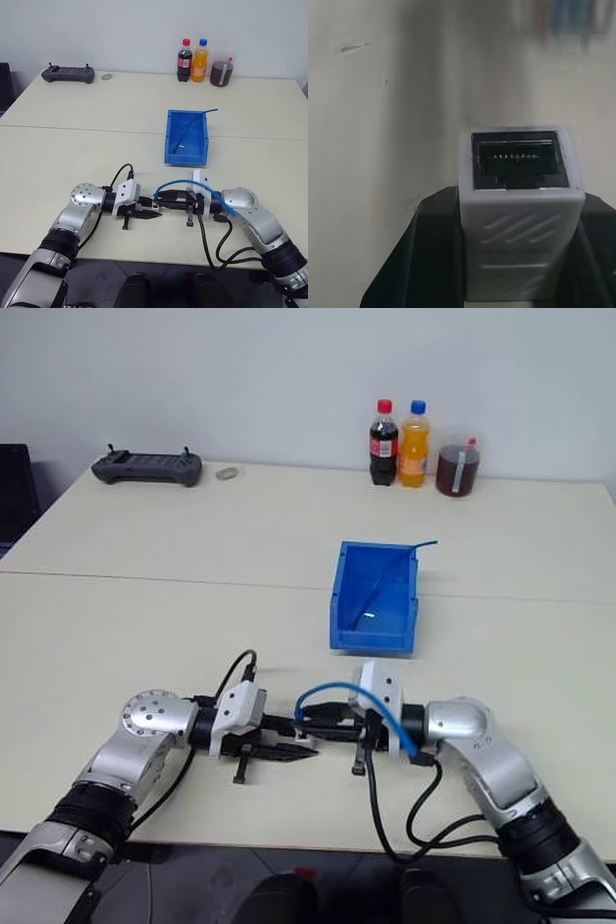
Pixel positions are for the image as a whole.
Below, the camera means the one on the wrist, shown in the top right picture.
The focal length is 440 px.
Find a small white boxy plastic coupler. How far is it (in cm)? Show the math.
Position in the image: (520, 195)
Opposite edges: (461, 215), (581, 212)
Apparent size = sqrt((581 - 461)^2 + (215 - 212)^2) = 120 px
Real size: about 2.0 cm
Distance = focal length * real size / apparent size = 440 * 2.0 / 120 = 7.3 cm
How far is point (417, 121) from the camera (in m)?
0.129
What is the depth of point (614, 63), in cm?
14.7
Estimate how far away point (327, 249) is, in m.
0.100
